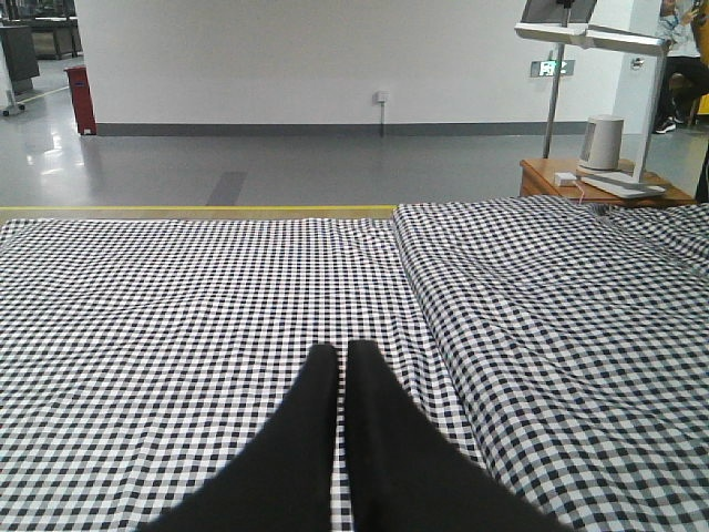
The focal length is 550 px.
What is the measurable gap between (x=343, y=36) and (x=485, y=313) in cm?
370.6

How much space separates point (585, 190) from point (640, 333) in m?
0.97

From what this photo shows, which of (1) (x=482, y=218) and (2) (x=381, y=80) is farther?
(2) (x=381, y=80)

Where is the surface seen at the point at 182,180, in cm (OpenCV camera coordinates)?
(-100.0, -40.4, 346.8)

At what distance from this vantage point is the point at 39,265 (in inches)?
48.59

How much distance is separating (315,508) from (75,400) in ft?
2.81

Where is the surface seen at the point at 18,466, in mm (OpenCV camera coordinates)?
(-403, 277, 693)

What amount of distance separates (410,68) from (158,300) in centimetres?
365.2

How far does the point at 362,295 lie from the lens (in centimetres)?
108.7

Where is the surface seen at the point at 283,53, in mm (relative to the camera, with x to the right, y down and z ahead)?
(-446, -1462, 4228)

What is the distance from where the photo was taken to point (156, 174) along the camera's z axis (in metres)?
3.58

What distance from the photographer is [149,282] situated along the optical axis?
3.774ft

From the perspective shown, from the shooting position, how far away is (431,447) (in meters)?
0.08

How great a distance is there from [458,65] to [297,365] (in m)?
3.88

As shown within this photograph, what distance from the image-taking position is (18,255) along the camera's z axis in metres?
1.29

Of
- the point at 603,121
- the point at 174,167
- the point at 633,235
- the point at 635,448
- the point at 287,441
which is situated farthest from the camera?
the point at 174,167

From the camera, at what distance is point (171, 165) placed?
373.5 cm

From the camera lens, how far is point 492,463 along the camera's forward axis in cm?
65.8

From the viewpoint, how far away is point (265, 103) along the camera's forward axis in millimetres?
4377

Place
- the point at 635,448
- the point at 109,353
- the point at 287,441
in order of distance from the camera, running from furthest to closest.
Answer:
1. the point at 109,353
2. the point at 635,448
3. the point at 287,441

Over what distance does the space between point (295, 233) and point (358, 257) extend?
0.22 meters

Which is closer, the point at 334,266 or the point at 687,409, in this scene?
the point at 687,409

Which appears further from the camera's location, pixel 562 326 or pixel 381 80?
pixel 381 80
